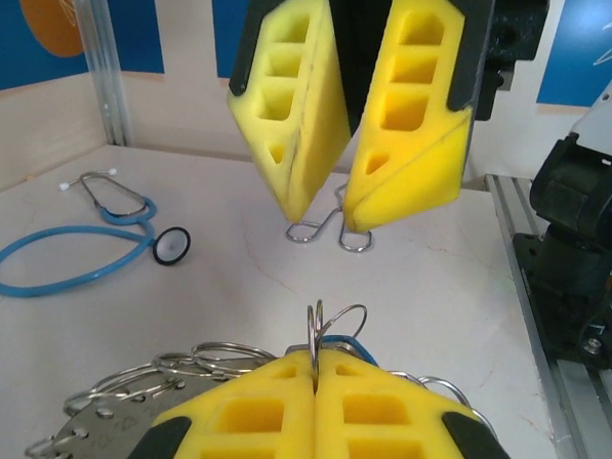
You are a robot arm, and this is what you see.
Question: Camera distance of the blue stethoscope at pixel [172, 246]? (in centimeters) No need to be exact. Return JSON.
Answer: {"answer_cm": 46}

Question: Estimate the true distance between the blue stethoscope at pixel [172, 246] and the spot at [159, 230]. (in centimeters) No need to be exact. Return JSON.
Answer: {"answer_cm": 6}

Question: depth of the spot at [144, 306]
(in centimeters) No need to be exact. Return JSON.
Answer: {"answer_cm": 38}

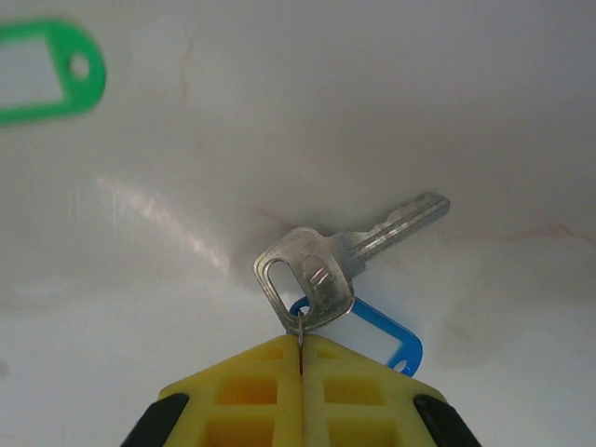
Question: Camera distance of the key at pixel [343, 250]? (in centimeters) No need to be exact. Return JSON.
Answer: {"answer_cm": 10}

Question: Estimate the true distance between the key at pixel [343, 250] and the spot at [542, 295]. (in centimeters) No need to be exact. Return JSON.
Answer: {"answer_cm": 6}

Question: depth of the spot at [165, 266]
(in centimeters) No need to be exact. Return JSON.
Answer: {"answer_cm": 11}

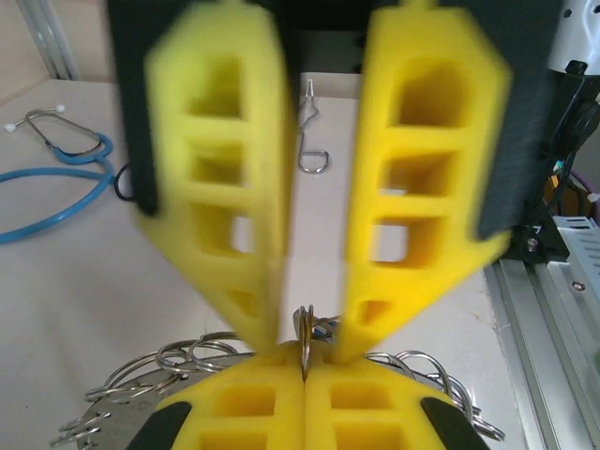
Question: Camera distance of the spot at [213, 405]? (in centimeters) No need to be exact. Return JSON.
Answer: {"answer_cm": 6}

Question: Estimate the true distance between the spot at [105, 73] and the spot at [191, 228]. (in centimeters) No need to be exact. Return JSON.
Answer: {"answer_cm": 83}

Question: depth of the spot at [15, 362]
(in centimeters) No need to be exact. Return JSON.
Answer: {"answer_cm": 27}

